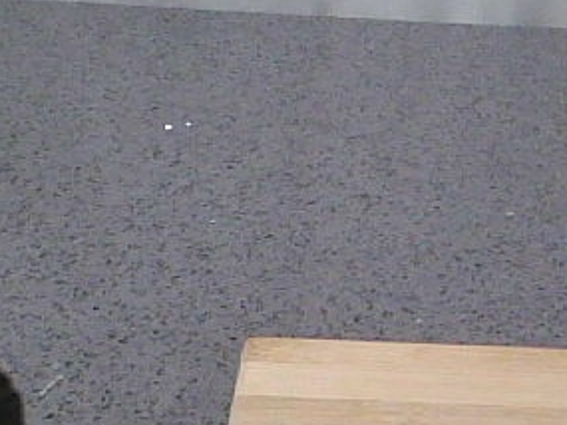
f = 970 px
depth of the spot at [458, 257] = 47.5 cm
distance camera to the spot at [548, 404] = 36.8 cm
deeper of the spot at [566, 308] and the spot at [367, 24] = the spot at [367, 24]
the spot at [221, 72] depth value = 65.1 cm
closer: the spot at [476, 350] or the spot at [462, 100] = the spot at [476, 350]
